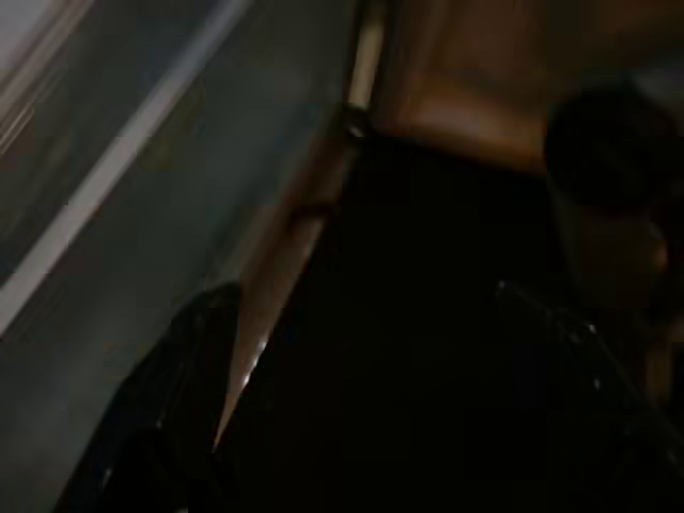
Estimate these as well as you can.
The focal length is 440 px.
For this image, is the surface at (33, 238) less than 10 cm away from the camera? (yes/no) no
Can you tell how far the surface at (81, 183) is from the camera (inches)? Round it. 8
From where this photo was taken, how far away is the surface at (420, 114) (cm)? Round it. 52
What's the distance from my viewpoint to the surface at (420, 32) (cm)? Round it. 42
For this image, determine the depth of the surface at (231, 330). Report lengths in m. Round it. 0.10
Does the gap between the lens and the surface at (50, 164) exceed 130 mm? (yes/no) yes
